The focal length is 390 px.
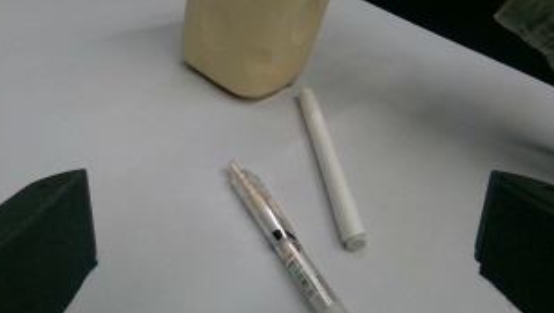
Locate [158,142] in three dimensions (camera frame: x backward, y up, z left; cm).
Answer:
(-23.1, 0.9, 7.1)

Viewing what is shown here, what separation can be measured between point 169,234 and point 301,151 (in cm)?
11.4

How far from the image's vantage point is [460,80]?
0.45 m

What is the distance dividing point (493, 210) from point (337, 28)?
0.43m

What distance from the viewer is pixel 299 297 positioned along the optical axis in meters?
0.18

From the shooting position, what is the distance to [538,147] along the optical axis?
14.91 inches

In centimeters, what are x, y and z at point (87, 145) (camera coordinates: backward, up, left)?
(-21.2, 0.6, 10.5)

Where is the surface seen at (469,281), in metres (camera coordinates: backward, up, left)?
(-0.222, -0.069, -0.105)

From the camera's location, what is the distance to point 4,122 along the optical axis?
0.21m

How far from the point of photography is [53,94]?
235 millimetres

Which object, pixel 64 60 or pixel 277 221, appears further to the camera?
pixel 64 60

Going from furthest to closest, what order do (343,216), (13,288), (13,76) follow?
(13,76) > (343,216) > (13,288)

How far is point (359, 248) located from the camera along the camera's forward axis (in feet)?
0.71

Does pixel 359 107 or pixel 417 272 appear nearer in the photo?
pixel 417 272

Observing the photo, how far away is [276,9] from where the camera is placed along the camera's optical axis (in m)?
0.24

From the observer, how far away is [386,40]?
490 mm

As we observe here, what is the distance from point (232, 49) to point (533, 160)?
0.28 metres

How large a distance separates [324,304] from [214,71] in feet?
0.60

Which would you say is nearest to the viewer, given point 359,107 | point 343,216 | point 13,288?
point 13,288

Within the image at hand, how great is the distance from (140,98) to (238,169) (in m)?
0.09

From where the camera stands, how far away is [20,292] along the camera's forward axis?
0.208ft

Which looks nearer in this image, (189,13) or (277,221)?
(277,221)

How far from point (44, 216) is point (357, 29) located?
477 millimetres
